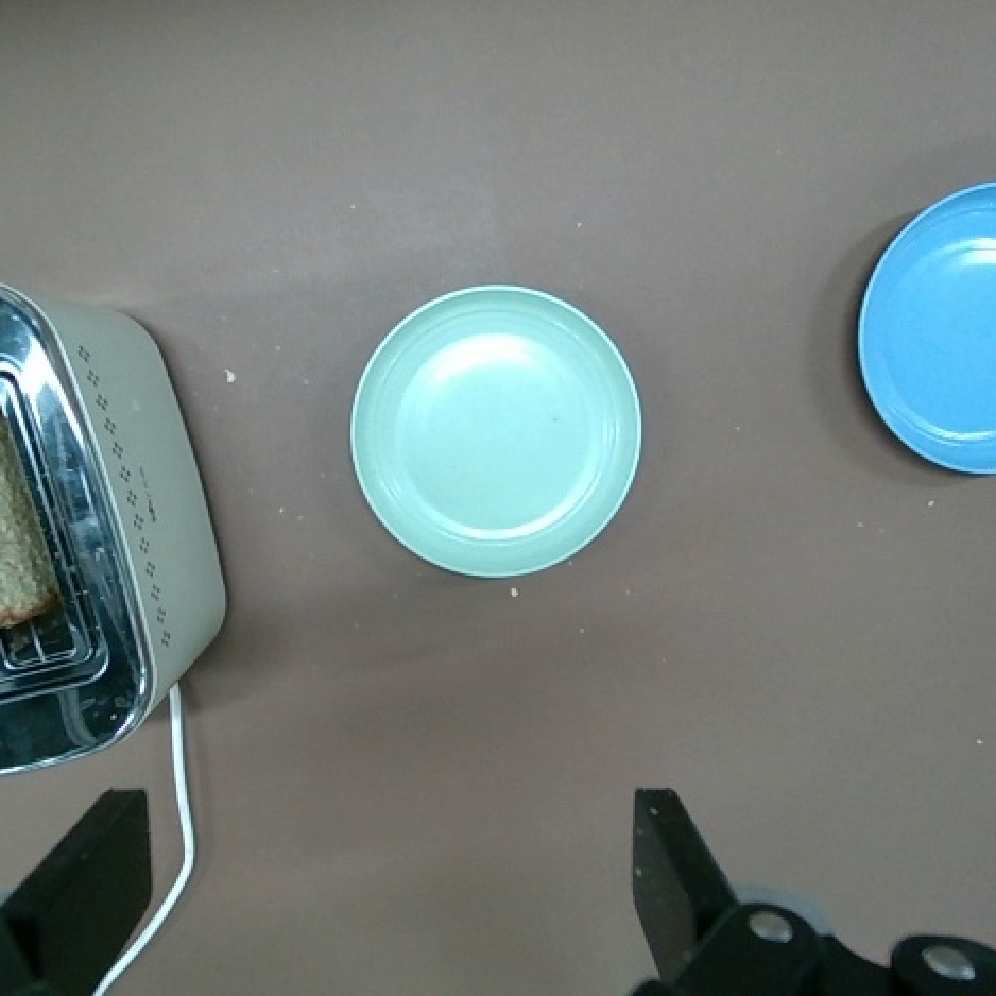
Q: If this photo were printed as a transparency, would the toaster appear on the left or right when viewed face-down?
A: Right.
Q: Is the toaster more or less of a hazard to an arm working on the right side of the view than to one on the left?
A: Less.
